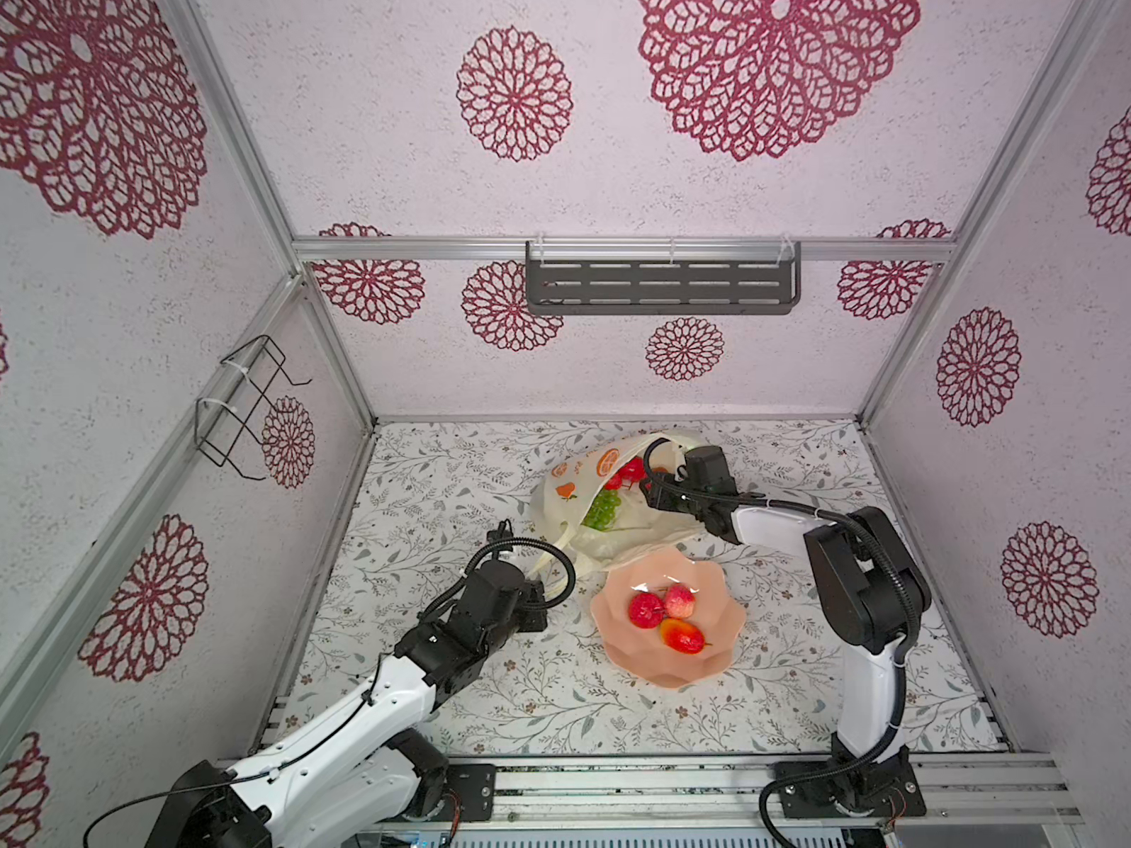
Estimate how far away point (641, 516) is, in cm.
106.6
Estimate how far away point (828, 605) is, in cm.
58.0
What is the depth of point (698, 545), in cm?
102.9
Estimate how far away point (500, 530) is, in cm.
71.1
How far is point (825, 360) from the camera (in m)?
1.16
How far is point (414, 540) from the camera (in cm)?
102.9
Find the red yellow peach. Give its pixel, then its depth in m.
(681, 601), 0.885 m
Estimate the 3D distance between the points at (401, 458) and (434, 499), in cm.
14.6
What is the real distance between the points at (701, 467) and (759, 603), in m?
0.31
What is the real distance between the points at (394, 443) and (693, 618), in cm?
75.1
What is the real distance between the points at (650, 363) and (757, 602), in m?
0.56
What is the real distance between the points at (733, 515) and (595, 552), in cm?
32.5
